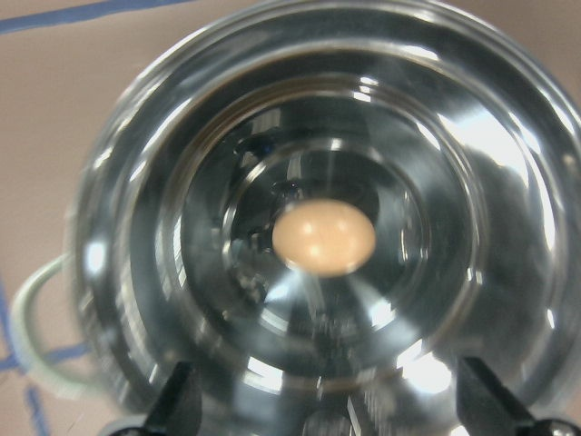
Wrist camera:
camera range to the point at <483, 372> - 13 centimeters
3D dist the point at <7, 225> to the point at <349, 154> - 27 centimeters
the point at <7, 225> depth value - 32 centimeters
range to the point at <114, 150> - 20 centimeters
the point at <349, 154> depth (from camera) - 28 centimeters
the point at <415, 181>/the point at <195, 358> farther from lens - the point at <415, 181>
